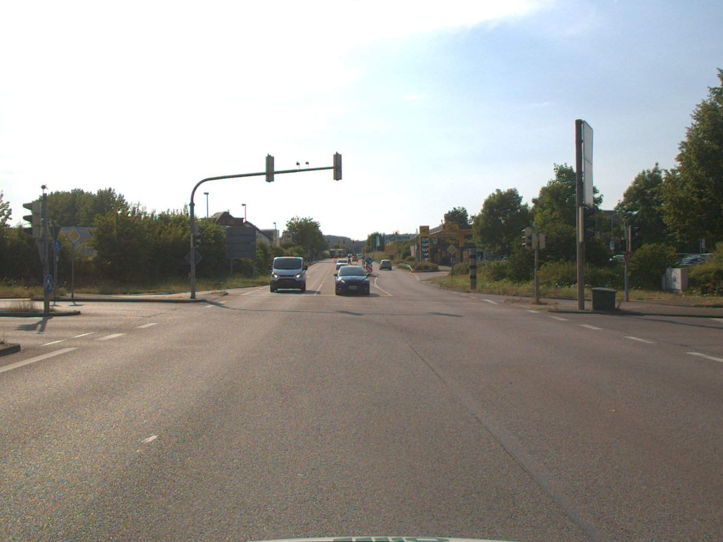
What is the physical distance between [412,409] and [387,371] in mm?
2897

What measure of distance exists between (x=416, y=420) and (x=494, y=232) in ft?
216

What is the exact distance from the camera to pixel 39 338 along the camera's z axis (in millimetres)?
15815

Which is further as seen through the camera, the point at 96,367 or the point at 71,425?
the point at 96,367

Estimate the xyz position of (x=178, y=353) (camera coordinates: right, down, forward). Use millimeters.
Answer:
(-3273, 1416, 13012)

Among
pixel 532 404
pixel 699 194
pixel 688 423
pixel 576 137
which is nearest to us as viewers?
pixel 688 423

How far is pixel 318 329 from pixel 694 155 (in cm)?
2005

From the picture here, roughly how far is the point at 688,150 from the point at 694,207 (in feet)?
7.73

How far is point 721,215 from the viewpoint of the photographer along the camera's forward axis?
104 ft

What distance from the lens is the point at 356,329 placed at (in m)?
18.2

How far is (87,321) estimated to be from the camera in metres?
20.3

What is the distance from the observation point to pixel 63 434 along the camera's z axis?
6681 millimetres

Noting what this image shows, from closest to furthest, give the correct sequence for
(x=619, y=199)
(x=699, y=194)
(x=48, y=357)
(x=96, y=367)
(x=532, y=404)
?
(x=532, y=404) < (x=96, y=367) < (x=48, y=357) < (x=699, y=194) < (x=619, y=199)

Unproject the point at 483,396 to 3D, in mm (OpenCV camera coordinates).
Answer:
(1482, 1457, 8889)

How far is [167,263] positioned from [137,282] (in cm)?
459

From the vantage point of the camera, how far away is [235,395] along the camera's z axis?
880 centimetres

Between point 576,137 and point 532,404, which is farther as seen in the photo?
point 576,137

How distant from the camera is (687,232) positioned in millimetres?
33187

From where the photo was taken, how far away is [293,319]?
21.6 m

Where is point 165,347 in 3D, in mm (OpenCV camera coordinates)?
(-3802, 1406, 14097)

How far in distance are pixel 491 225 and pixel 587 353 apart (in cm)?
5949

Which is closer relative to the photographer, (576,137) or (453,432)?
(453,432)

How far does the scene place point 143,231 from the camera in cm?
5270
